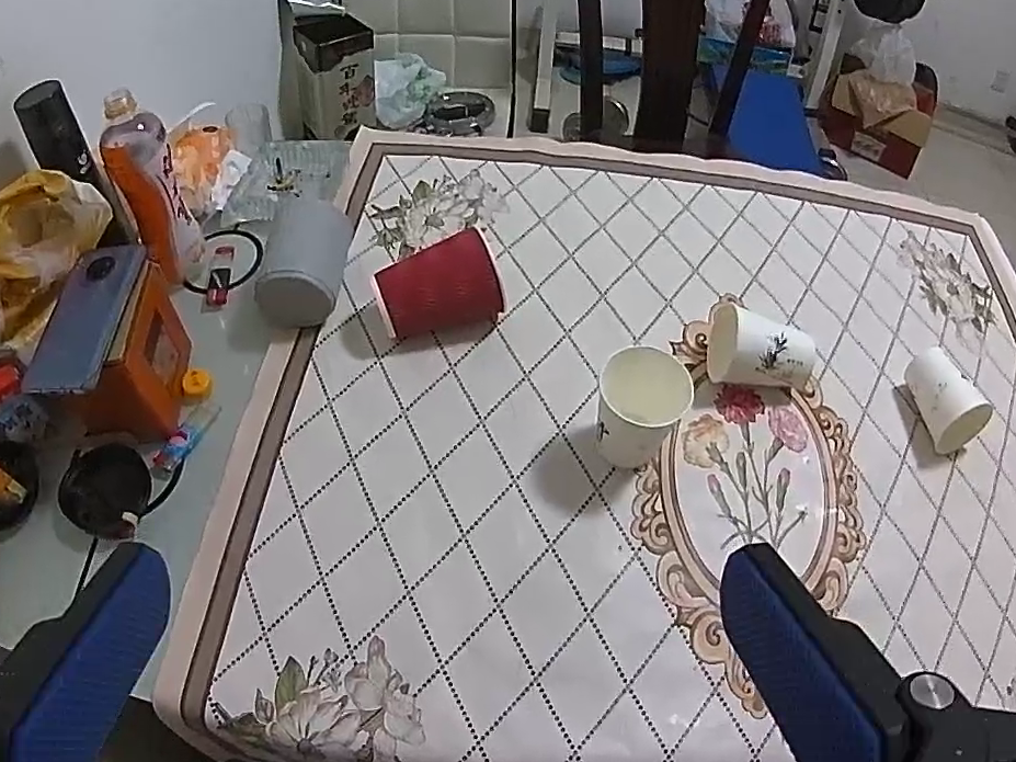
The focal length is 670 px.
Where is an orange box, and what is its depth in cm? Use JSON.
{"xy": [129, 364], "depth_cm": 51.1}
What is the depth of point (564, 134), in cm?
208.7
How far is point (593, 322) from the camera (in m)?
0.656
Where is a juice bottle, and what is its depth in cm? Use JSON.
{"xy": [146, 183], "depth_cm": 60.5}
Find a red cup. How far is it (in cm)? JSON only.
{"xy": [438, 298], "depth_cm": 60.8}
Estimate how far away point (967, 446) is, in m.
0.536
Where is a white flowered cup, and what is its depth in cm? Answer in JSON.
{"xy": [760, 348], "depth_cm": 55.3}
